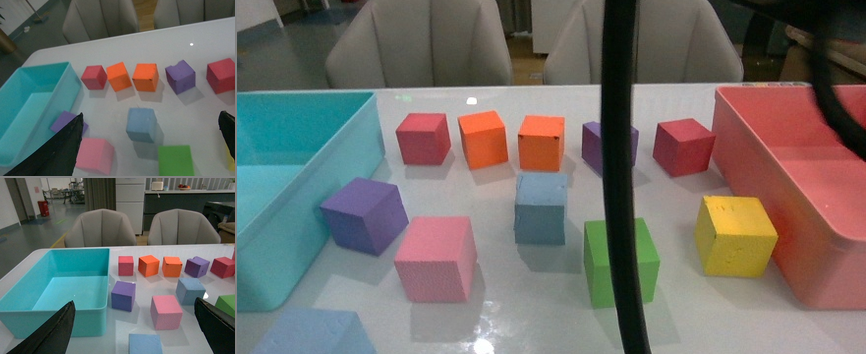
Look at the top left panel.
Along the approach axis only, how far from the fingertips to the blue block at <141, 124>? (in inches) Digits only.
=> 7.4
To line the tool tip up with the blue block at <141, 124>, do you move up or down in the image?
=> down
